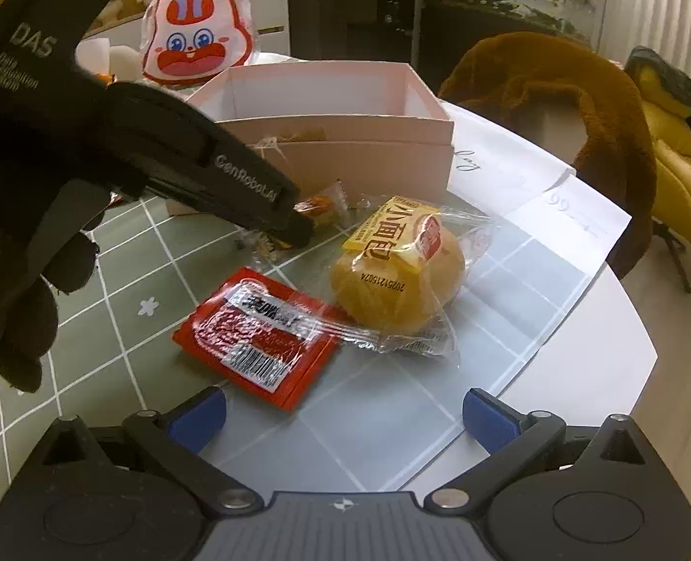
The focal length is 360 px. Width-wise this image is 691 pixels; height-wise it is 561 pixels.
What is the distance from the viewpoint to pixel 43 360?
0.516 ft

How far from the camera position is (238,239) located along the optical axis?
0.741 ft

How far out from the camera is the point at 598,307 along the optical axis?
0.191 m

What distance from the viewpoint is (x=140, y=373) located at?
0.158 m

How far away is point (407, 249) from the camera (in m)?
0.155

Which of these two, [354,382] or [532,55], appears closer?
[354,382]

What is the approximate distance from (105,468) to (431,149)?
22.3 cm

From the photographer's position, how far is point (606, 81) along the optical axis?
44.4 cm

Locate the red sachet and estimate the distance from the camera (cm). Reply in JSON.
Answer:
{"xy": [261, 336], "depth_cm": 16.8}

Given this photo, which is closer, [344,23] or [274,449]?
[274,449]

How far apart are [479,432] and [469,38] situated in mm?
2241

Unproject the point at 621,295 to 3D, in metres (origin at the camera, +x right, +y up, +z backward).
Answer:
(0.192, -0.007, -0.199)

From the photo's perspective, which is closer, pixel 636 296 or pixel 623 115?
pixel 623 115

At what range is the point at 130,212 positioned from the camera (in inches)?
10.11

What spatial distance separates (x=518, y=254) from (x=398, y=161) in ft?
0.324

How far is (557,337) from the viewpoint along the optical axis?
0.577ft

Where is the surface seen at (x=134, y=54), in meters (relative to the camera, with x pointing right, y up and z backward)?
(-0.622, 0.691, -0.790)

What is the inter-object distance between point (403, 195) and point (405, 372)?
12.5 centimetres
